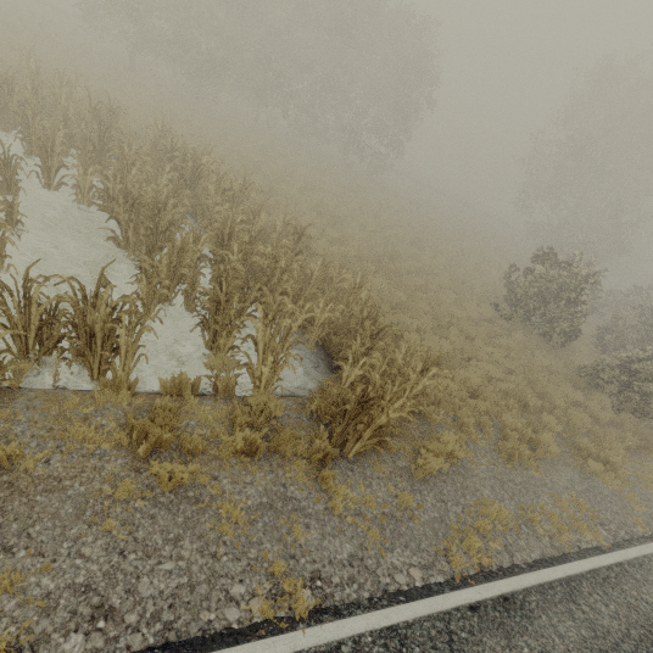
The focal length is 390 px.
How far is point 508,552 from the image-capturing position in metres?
6.52

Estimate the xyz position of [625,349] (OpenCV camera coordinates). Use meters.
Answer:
(14.85, 1.13, 20.21)

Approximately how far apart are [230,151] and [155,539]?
65.8 ft

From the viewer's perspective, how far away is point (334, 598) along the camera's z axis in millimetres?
4604

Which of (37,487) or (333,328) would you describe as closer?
(37,487)

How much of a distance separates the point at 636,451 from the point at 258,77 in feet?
101

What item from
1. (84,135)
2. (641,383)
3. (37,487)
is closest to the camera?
(37,487)

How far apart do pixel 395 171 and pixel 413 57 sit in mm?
18497

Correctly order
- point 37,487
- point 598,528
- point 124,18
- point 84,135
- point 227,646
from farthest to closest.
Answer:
point 124,18 → point 84,135 → point 598,528 → point 37,487 → point 227,646

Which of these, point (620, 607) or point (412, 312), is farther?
point (412, 312)

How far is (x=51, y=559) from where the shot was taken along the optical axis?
3.67 metres

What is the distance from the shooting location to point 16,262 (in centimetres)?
781

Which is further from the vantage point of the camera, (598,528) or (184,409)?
(598,528)

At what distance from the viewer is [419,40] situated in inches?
1175

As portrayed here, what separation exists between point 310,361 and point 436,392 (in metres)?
3.03

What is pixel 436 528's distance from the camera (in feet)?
20.6

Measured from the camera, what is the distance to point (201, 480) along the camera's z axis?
495cm

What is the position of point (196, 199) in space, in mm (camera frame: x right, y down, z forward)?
(-4496, -4378, 13241)

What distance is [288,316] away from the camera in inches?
324

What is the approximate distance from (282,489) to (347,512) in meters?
1.05

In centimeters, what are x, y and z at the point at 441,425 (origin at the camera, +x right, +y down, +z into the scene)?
(252, 220, 876)

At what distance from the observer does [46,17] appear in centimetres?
3072
